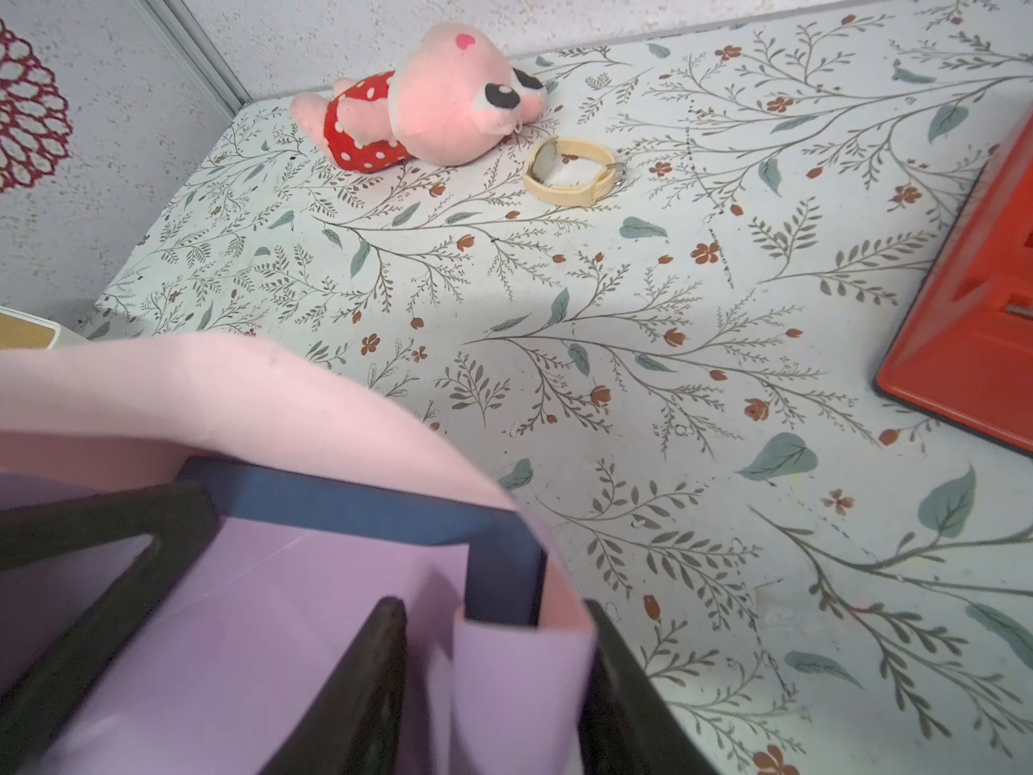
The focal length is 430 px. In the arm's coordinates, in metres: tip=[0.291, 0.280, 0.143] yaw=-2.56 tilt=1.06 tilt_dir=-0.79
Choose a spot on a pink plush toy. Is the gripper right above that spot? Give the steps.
Pink plush toy: at (440, 108)
Going straight down, the gripper lands at: (486, 623)
Offset right in the image ~ -0.054 m
Offset up in the image ~ 0.322 m
Image right, in the arm's axes = (cos(yaw), sin(yaw)) = (cos(-2.56), sin(-2.56)) = (-0.836, -0.549)
Image up, in the arm's axes = (-sin(yaw), cos(yaw)) = (0.549, -0.836)
Move = offset right * image right + offset up * image up = -0.054 * (-0.836, -0.549) + 0.322 * (0.549, -0.836) = (0.222, -0.240) m
Target = tip + move = (0.291, 0.280) + (0.222, -0.240) = (0.513, 0.040) m
Length of the move = sqrt(0.222**2 + (-0.240)**2) = 0.327 m
Lined up (within 0.02 m)? 0.327 >= 0.02, so no
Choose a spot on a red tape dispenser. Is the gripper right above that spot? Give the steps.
Red tape dispenser: at (1000, 356)
Going straight down, the gripper lands at: (486, 623)
Offset right in the image ~ 0.170 m
Offset up in the image ~ 0.080 m
Image right, in the arm's axes = (cos(yaw), sin(yaw)) = (cos(-2.56), sin(-2.56)) = (-0.836, -0.549)
Image up, in the arm's axes = (-sin(yaw), cos(yaw)) = (0.549, -0.836)
Move = offset right * image right + offset up * image up = 0.170 * (-0.836, -0.549) + 0.080 * (0.549, -0.836) = (-0.098, -0.160) m
Target = tip + move = (0.291, 0.280) + (-0.098, -0.160) = (0.193, 0.120) m
Length of the move = sqrt((-0.098)**2 + (-0.160)**2) = 0.188 m
Lined up (within 0.02 m)? 0.188 >= 0.02, so no
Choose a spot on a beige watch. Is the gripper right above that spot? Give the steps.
Beige watch: at (548, 149)
Going straight down, the gripper lands at: (486, 623)
Offset right in the image ~ 0.016 m
Offset up in the image ~ 0.297 m
Image right, in the arm's axes = (cos(yaw), sin(yaw)) = (cos(-2.56), sin(-2.56)) = (-0.836, -0.549)
Image up, in the arm's axes = (-sin(yaw), cos(yaw)) = (0.549, -0.836)
Move = offset right * image right + offset up * image up = 0.016 * (-0.836, -0.549) + 0.297 * (0.549, -0.836) = (0.150, -0.257) m
Target = tip + move = (0.291, 0.280) + (0.150, -0.257) = (0.441, 0.023) m
Length of the move = sqrt(0.150**2 + (-0.257)**2) = 0.298 m
Lined up (within 0.02 m)? 0.298 >= 0.02, so no
